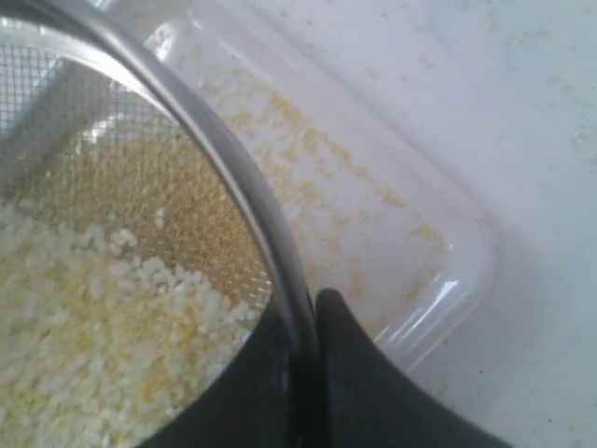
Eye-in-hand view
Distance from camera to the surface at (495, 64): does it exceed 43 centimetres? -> no
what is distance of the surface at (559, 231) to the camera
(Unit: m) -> Roughly 0.180 metres.
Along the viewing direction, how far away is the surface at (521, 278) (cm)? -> Somewhere near 18.3 centimetres.
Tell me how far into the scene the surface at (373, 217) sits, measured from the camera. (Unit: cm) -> Maybe 18.4 centimetres.
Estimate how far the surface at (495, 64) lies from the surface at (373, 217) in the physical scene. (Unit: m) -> My estimate is 0.073 metres.
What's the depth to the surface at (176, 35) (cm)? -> The surface at (176, 35) sits about 18.3 centimetres away.
